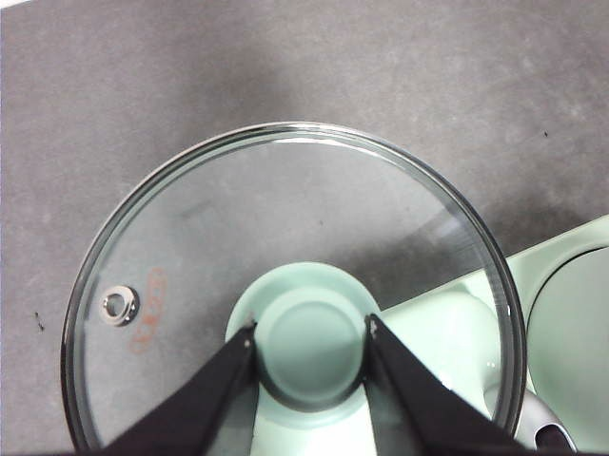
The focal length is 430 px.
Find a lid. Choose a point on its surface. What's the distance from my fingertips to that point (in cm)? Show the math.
Where the fingertips would meet: at (315, 332), depth ≈ 12.3 cm
Lid: at (324, 199), depth ≈ 37.0 cm
Forward = object depth - fingertip depth = 37.0 - 12.3 = 24.7 cm
Right of the fingertips ≈ 1.0 cm
Down from the fingertips ≈ -5.5 cm
Total distance = √(forward² + right² + down²) = √(24.7² + 1.0² + (-5.5)²) = 25.3 cm
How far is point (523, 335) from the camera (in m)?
0.155
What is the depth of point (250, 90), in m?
0.387
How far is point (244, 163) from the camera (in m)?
0.367
